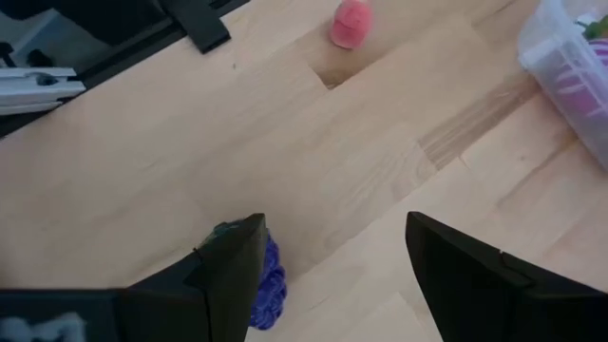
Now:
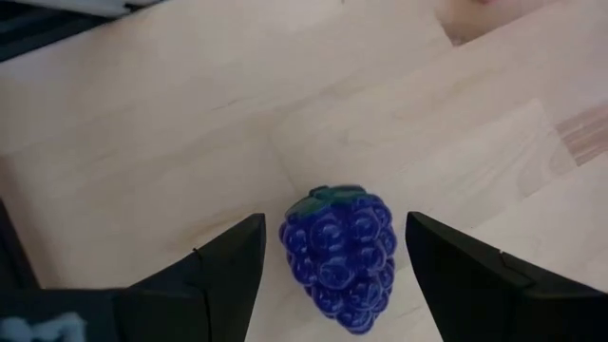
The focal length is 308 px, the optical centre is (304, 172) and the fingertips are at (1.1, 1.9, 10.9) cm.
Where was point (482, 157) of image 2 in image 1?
[361, 174]
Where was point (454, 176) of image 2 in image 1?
[341, 192]
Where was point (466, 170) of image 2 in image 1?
[350, 186]
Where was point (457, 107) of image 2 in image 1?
[337, 138]
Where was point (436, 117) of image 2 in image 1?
[321, 148]
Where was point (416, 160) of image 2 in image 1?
[309, 185]
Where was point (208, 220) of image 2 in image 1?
[144, 261]
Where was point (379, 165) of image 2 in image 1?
[279, 194]
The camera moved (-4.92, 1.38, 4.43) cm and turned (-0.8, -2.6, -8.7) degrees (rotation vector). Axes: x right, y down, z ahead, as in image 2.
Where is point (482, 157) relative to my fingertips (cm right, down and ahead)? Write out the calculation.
Same point in image 1: (361, 174)
Lens distortion: small
With the camera's turn undone = (361, 174) rotated by (0.8, 2.6, 8.7) degrees = (375, 179)
Disparity in x = 375 - 482 = -107 px
Pixels from centre = 375 - 304 = 71 px
Depth = (focal length * move right - pixels from centre * move ahead) / disparity = (308 * (-4.92) - 71 * 4.43) / (-107) = (-1515.36 - 314.53) / (-107) = -1829.89 / (-107) = 17.1 cm
Right of the camera = (x - centre x) * depth / focal length = (482 - 304) * 17.1 / 308 = 9.9 cm
Down from the camera = (y - centre y) * depth / focal length = (157 - 172) * 17.1 / 308 = -0.8 cm
From the fingertips = (right, down, depth) - fingertips = (9.9, -0.8, 17.1) - (1.1, 1.9, 10.9) = (8.8, -2.7, 6.2) cm
Between the fingers? no
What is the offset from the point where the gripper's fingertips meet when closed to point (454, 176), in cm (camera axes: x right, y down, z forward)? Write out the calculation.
Same point in image 1: (341, 192)
Lens distortion: small
With the camera's turn undone = (341, 192) rotated by (0.8, 2.6, 8.7) degrees = (352, 194)
Disparity in x = 352 - 454 = -102 px
Pixels from centre = 352 - 304 = 48 px
Depth = (focal length * move right - pixels from centre * move ahead) / disparity = (308 * (-4.92) - 48 * 4.43) / (-102) = (-1515.36 - 212.64) / (-102) = -1728 / (-102) = 16.9 cm
Right of the camera = (x - centre x) * depth / focal length = (454 - 304) * 16.9 / 308 = 8.2 cm
Down from the camera = (y - centre y) * depth / focal length = (176 - 172) * 16.9 / 308 = 0.2 cm
From the fingertips = (right, down, depth) - fingertips = (8.2, 0.2, 16.9) - (1.1, 1.9, 10.9) = (7.1, -1.7, 6.0) cm
Between the fingers? no
